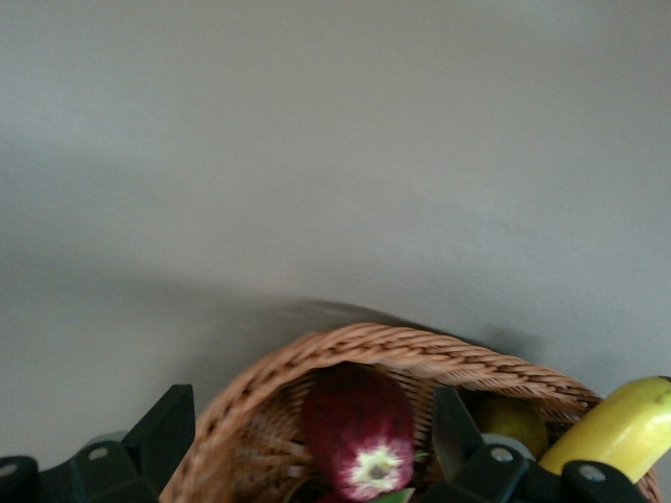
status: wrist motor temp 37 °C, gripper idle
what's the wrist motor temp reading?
37 °C

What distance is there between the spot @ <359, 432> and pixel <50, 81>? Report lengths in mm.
roughly 280 millimetres

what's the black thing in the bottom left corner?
It is one of the gripper's fingers.

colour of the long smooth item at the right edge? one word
Yellow

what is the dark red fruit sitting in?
The dark red fruit is in a woven wicker basket.

